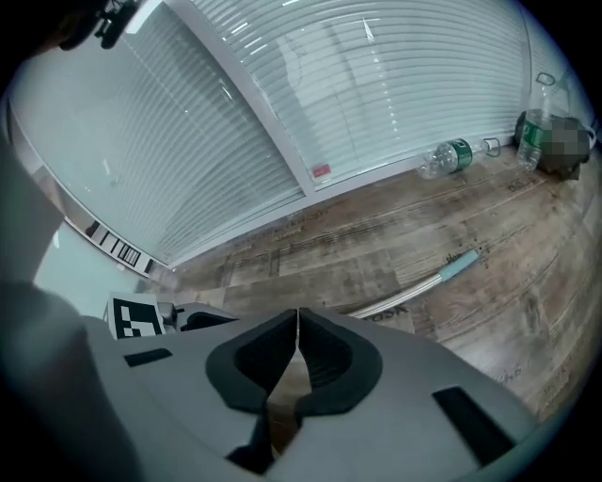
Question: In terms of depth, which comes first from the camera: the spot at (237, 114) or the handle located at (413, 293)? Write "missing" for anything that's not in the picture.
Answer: the handle located at (413, 293)

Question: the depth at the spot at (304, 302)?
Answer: 295 millimetres

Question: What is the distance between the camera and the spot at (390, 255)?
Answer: 262 millimetres

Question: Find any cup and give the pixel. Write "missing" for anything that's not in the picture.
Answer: missing

